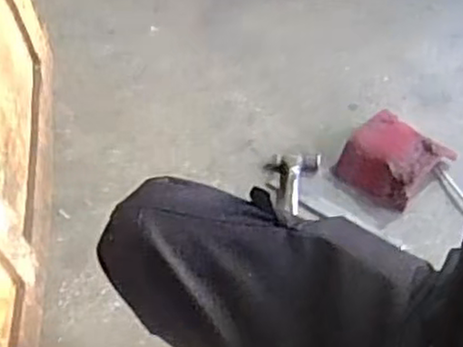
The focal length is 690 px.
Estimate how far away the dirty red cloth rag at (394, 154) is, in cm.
120.1
